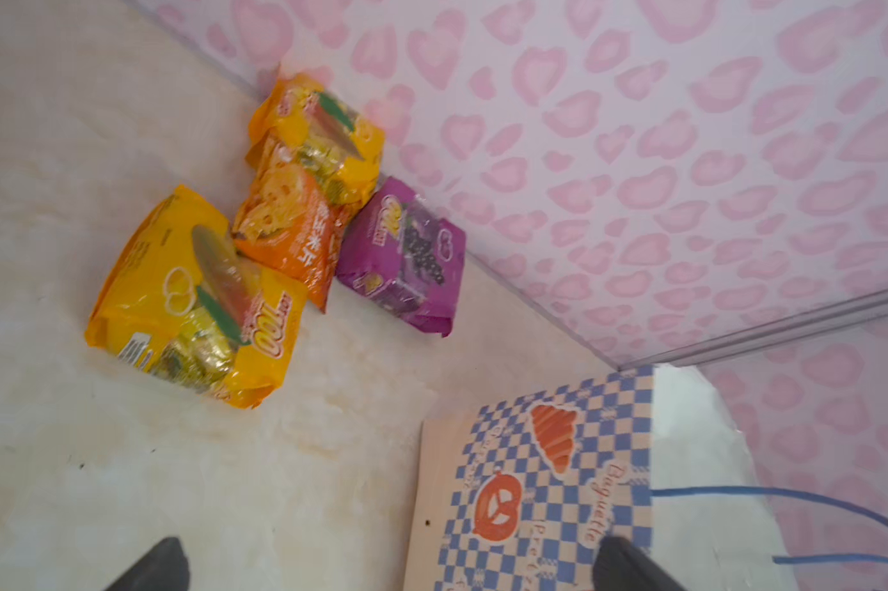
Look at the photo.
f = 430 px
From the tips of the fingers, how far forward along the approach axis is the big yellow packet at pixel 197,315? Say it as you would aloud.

Twenty-three centimetres.

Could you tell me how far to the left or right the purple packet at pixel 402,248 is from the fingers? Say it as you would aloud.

Right: two centimetres.

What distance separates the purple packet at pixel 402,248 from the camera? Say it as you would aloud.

Fifty centimetres.

